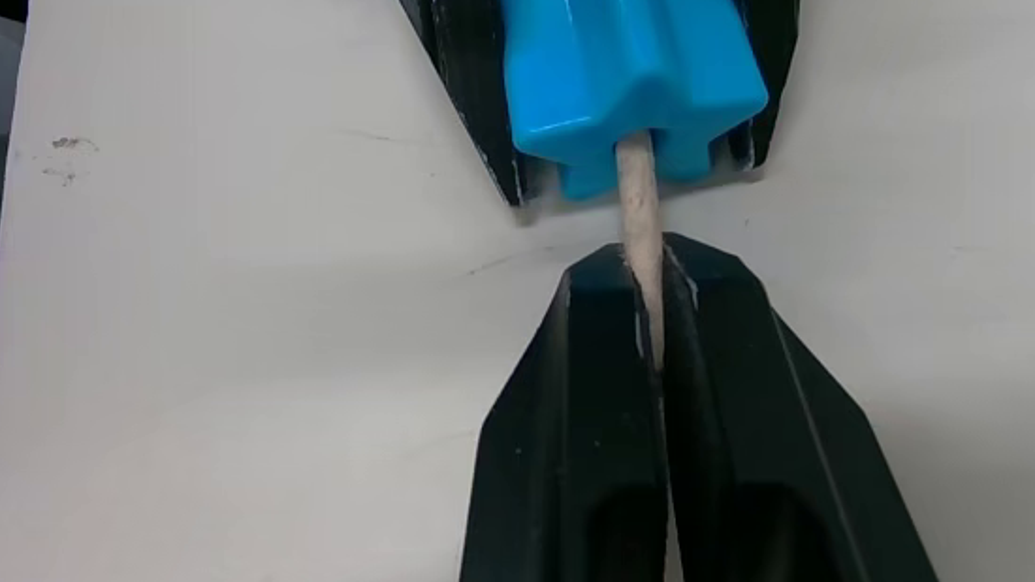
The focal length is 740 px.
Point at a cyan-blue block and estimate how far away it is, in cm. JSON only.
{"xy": [623, 29], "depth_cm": 9.3}
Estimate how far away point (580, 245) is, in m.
0.11
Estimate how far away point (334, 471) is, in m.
0.10
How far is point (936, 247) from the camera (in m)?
0.11
